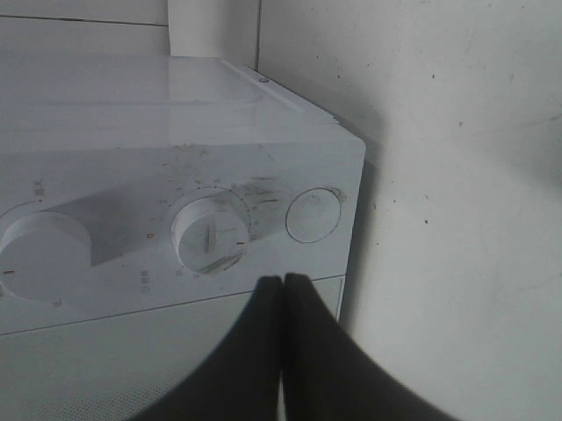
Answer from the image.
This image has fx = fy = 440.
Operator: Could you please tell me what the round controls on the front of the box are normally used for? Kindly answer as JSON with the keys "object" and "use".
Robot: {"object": "round controls", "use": "operating a device by pressing or turning them"}
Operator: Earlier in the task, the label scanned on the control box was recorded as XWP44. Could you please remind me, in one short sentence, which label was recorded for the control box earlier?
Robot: The label recorded for the control box was XWP44.
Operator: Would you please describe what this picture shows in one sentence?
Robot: The picture shows a greyscale close-up of a pale box with round controls on its front, resting on a light surface, with a dark gripper reaching in from the bottom edge.
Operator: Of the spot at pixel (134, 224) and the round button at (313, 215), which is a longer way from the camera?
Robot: The round button at (313, 215) is deeper.
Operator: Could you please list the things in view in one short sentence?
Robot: A pale box with round controls on its front, a light flat surface, and a dark gripper are in view.
